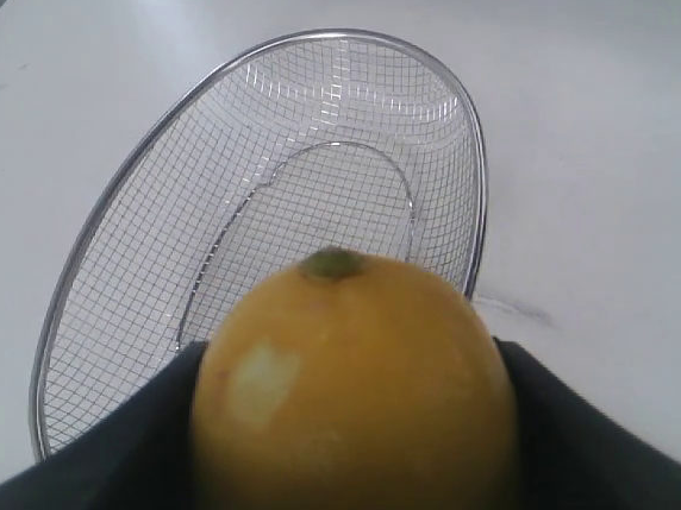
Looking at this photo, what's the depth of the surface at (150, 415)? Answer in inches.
roughly 3.5 inches
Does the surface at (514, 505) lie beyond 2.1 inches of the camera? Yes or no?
yes
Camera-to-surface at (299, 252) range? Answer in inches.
roughly 14.5 inches
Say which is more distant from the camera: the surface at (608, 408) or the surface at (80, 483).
the surface at (608, 408)
